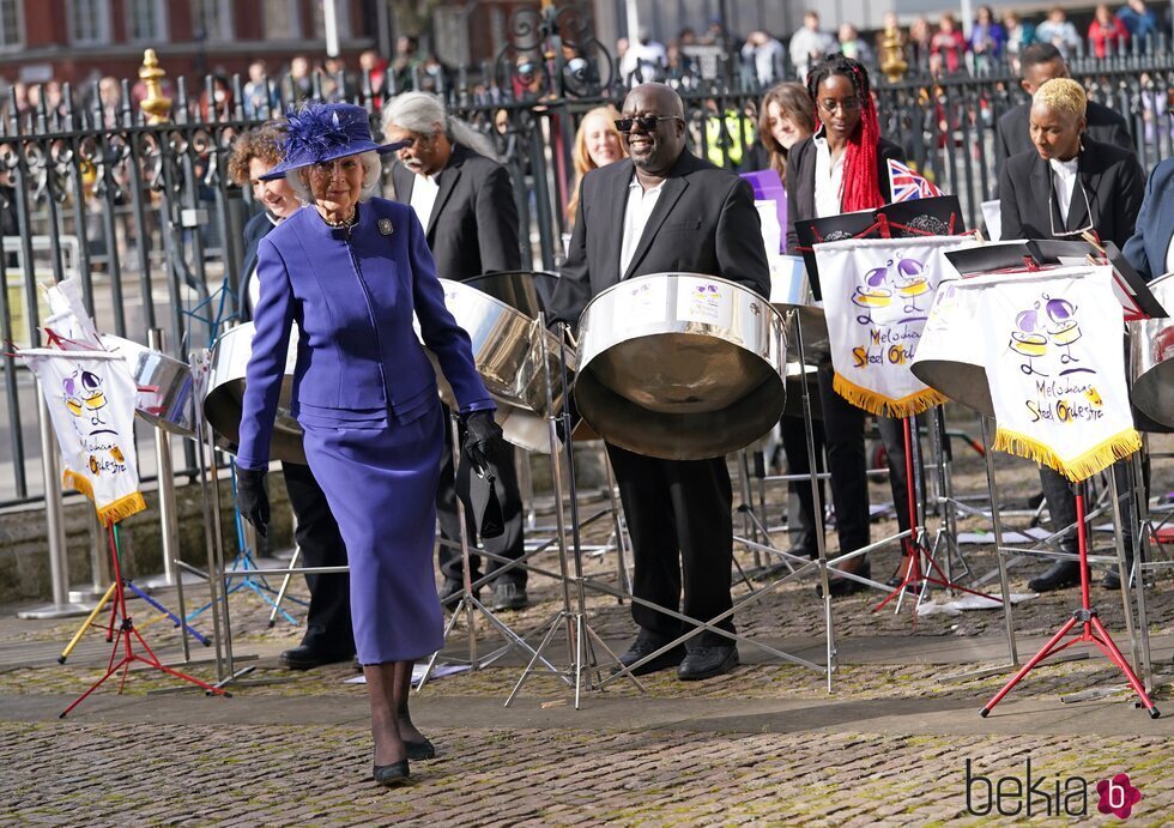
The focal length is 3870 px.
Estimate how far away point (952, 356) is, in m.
9.125
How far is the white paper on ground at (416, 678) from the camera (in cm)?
1097.7
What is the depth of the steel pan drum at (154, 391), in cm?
1084.4
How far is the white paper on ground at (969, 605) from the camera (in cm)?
1156.2
